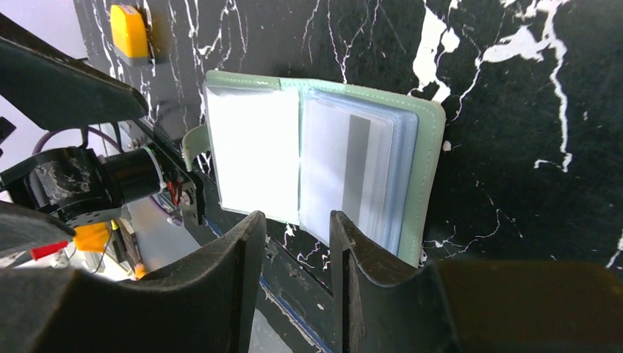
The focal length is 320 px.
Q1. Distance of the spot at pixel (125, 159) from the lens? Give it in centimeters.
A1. 38.2

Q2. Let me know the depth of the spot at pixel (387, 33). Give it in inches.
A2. 5.6

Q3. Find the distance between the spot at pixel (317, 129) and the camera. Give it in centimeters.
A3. 18.0

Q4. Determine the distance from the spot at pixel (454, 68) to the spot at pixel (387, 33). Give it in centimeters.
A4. 3.5

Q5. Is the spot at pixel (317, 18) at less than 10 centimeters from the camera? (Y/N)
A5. N

